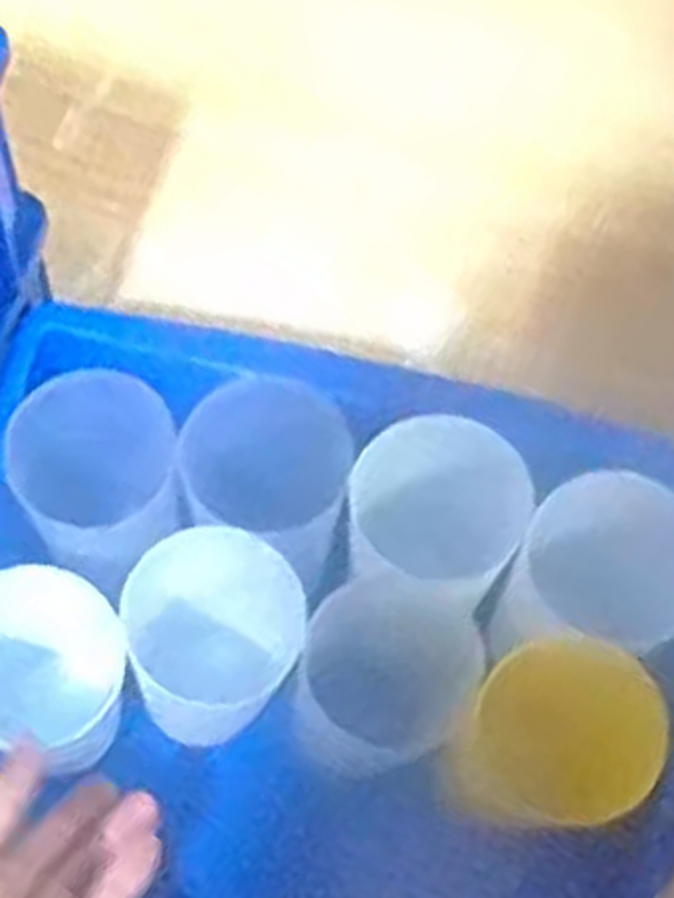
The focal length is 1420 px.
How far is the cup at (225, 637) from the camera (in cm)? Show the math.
Endpoints: (215, 524), (215, 747)
Actual span ≈ 8.6 cm
Apparent span = 747 - 524 = 223 px
Distance = focal length × actual span / apparent span = 1420 × 8.6 / 223 = 54.8 cm
